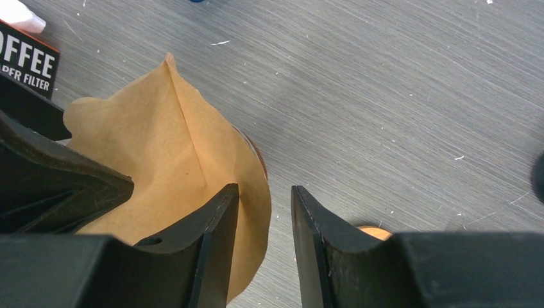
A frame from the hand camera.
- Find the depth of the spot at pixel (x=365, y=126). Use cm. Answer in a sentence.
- The spot at pixel (x=365, y=126) is at a depth of 35.5 cm.
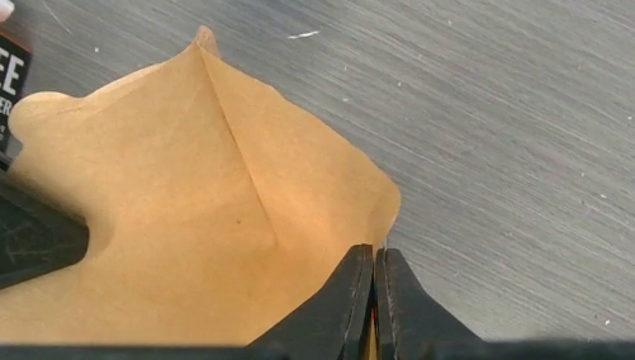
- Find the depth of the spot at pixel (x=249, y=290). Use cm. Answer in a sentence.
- The spot at pixel (x=249, y=290) is at a depth of 16.5 cm.
